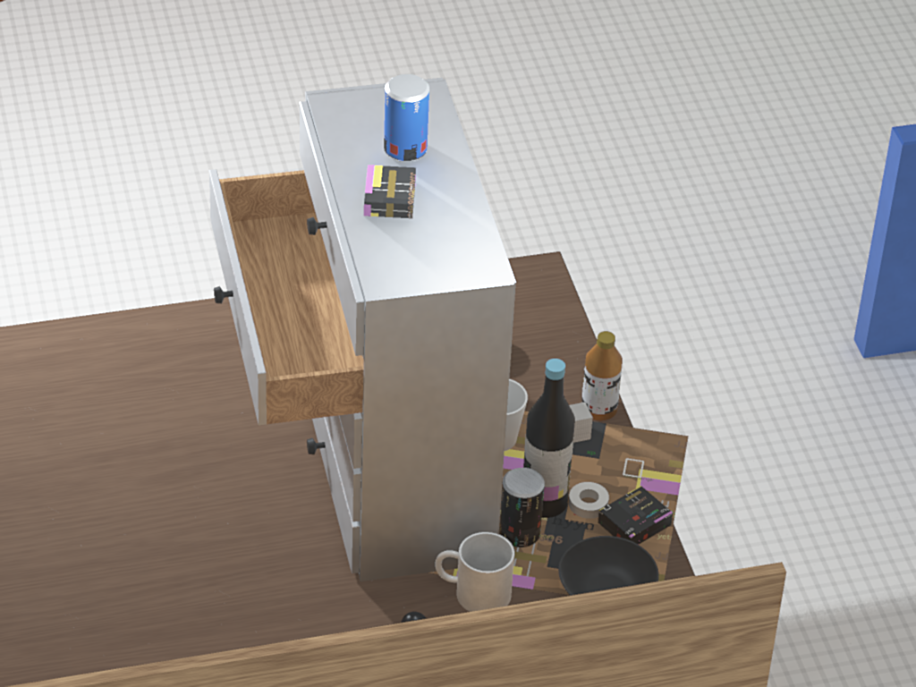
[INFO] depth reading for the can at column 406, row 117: 418 centimetres
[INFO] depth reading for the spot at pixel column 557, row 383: 436 centimetres
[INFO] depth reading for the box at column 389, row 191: 415 centimetres
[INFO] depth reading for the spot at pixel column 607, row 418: 470 centimetres
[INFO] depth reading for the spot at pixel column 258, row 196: 446 centimetres
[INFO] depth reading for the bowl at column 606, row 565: 444 centimetres
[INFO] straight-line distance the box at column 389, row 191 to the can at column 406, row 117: 12 centimetres
